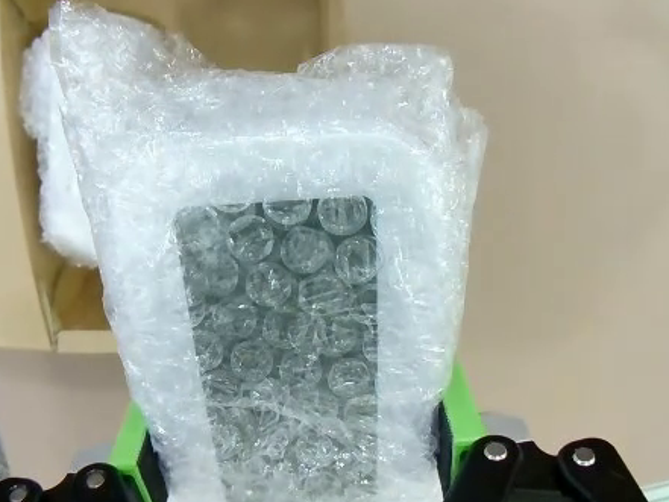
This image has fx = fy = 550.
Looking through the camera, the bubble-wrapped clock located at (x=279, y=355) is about 0.111 metres away.
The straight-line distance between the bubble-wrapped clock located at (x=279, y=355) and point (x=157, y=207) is 0.039 metres.
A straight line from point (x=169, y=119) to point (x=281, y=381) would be 0.058 metres long.
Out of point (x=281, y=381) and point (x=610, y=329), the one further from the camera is point (x=610, y=329).
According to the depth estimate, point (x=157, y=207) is 0.099 metres from the camera.
